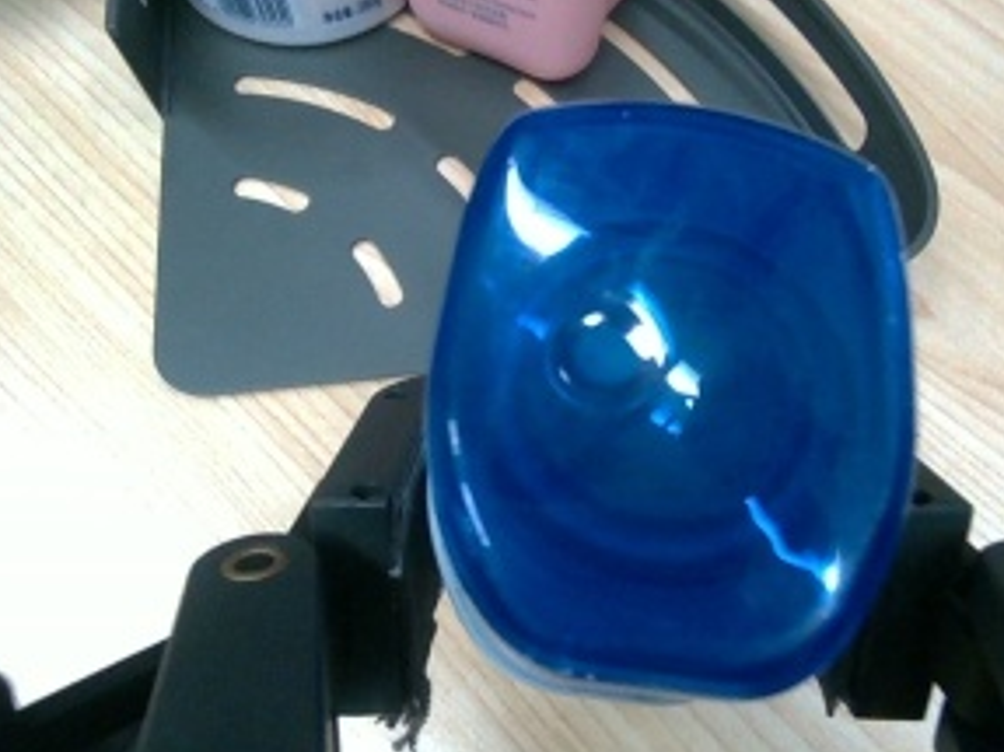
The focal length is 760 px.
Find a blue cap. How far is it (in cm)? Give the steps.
Position in the image: (669, 410)
Opposite edges: (671, 106), (671, 694)
Apparent size = 694 - 106 = 588 px
Real size ≈ 5.5 cm
Distance = focal length · real size / apparent size = 760 · 5.5 / 588 = 7.1 cm
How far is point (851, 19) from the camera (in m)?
0.275
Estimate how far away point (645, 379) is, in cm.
7.2
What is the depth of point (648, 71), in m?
0.264
